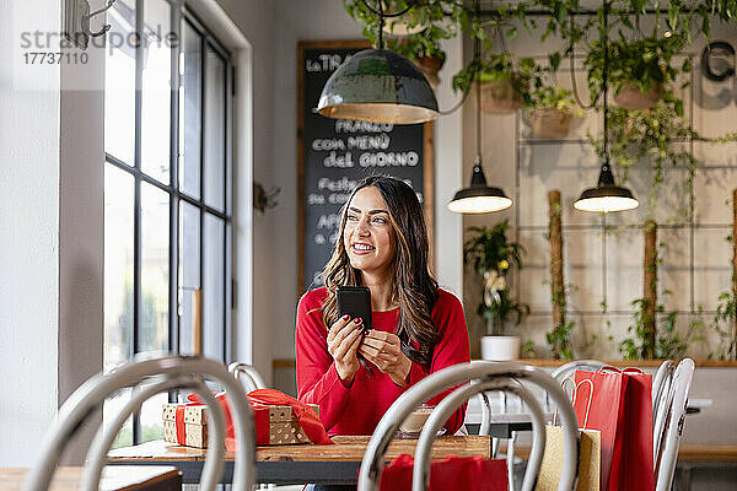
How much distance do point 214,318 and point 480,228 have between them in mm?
1874

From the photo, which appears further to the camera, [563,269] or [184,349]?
[563,269]

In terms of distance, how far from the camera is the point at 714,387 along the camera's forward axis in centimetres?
555

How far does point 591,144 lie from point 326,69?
1672mm

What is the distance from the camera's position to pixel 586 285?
20.1 feet

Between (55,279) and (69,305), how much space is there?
0.33ft

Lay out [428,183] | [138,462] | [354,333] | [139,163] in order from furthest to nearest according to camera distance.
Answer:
[428,183], [139,163], [354,333], [138,462]

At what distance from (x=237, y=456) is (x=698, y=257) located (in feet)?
17.3

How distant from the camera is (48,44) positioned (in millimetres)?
2689

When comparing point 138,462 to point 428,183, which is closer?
point 138,462

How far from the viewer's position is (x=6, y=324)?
2.67 meters

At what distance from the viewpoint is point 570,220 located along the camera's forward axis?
616cm

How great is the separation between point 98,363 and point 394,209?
1003 mm

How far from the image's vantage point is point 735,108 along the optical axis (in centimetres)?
609

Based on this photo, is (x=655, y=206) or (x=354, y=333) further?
(x=655, y=206)

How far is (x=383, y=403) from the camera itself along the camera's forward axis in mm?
2461

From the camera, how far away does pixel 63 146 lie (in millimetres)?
2715

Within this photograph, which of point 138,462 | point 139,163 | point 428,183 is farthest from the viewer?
point 428,183

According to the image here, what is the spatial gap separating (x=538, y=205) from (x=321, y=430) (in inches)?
167

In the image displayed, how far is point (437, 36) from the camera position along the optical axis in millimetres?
4820

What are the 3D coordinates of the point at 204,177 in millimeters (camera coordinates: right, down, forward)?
(-741, -308, 4664)

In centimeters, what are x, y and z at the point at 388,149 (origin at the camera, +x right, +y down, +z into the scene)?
(11, -53, 564)

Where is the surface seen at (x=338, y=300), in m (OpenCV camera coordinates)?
(-0.07, 0.12, 2.24)
